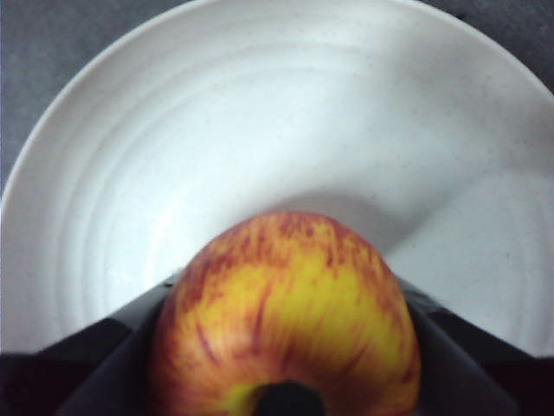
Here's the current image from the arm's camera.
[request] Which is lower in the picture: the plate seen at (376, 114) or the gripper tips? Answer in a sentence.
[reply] In the picture, the gripper tips appear lower than the plate seen at (376, 114).
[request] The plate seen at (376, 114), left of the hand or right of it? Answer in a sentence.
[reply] Relative to the gripper, the plate seen at (376, 114) is on the right.
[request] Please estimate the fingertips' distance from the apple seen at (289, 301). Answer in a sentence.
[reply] The apple seen at (289, 301) sits 6cm from the gripper's fingertips.
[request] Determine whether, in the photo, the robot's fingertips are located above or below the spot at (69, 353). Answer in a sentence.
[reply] In the photo, the robot's fingertips are above the spot at (69, 353).
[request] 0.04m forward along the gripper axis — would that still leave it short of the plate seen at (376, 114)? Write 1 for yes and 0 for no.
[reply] 0
